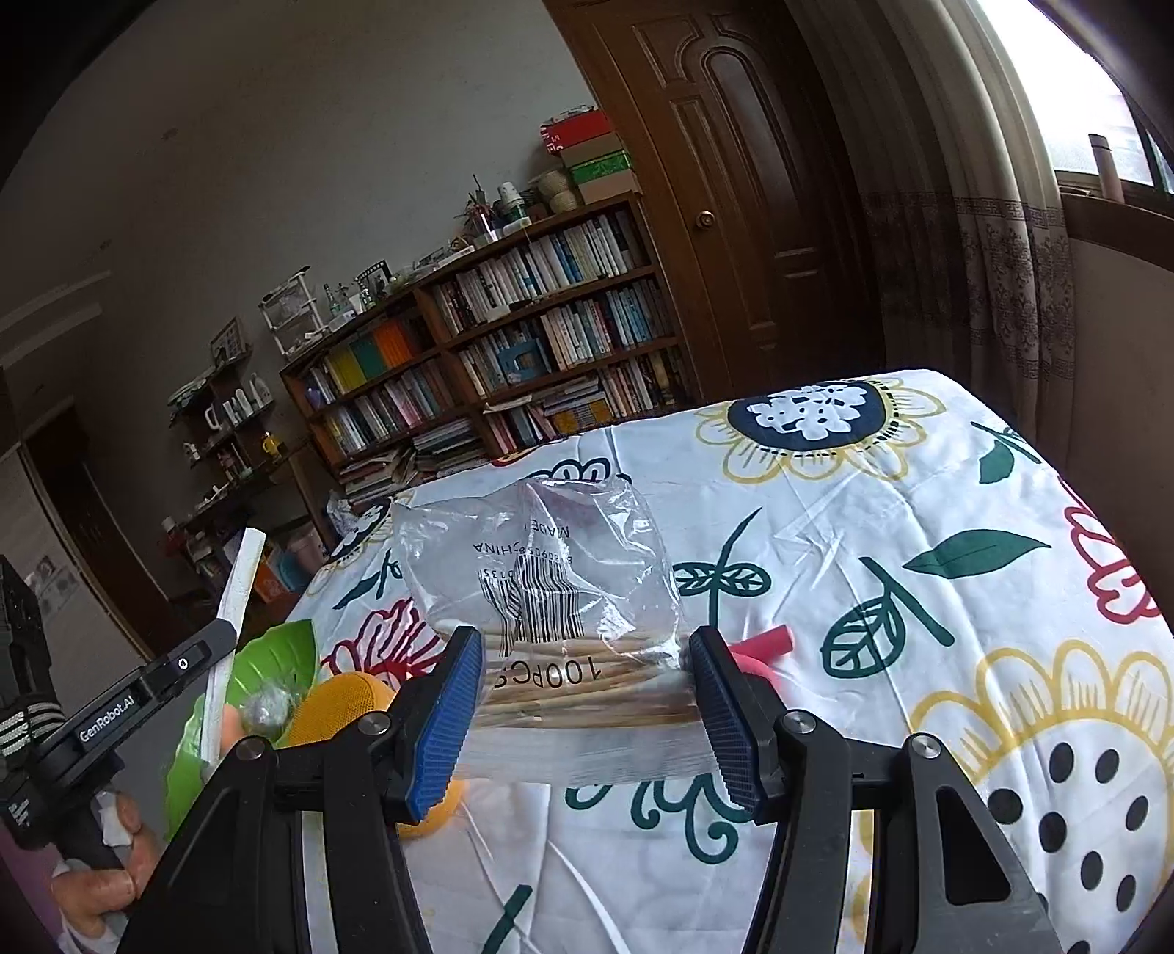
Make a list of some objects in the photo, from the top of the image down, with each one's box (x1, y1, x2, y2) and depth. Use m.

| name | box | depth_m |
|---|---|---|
| green box | [569, 150, 631, 184] | 1.097 |
| wooden bookshelf | [281, 193, 697, 478] | 1.382 |
| picture frame | [355, 260, 393, 303] | 1.434 |
| picture frame | [210, 316, 246, 369] | 1.661 |
| book | [350, 335, 390, 381] | 1.595 |
| book | [325, 346, 367, 393] | 1.630 |
| green plastic bowl | [165, 620, 318, 839] | 0.341 |
| pink plastic object | [729, 625, 794, 696] | 0.206 |

